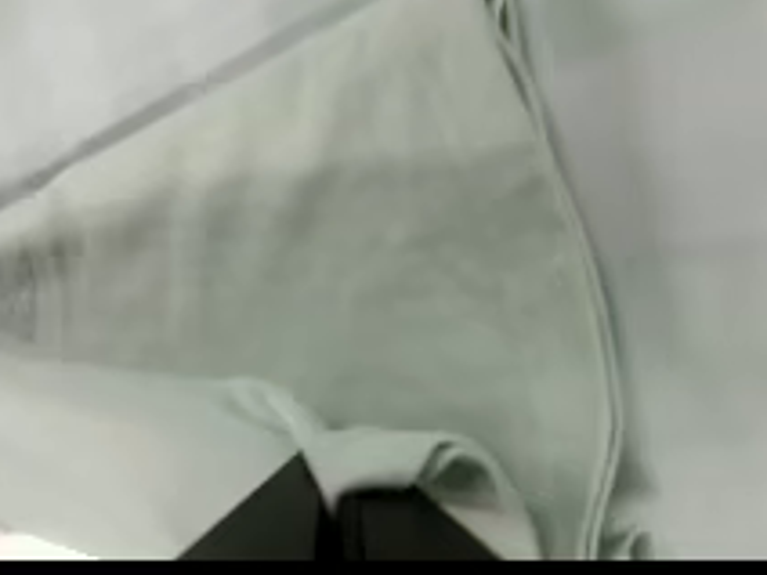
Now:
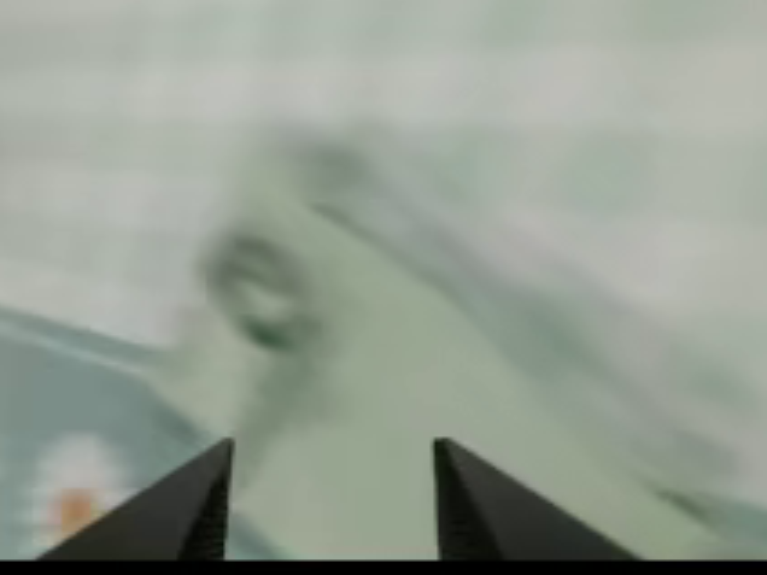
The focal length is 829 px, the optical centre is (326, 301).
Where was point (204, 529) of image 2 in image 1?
on the gripper
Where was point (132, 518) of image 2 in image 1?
on the gripper
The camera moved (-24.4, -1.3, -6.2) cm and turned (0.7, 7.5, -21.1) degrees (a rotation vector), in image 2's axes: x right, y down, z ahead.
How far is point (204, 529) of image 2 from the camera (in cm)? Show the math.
In image 1: it moves with the camera, so can't triangulate
Depth ≈ 16.1 cm
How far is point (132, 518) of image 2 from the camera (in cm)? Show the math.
In image 1: it moves with the camera, so can't triangulate
Depth ≈ 14.5 cm
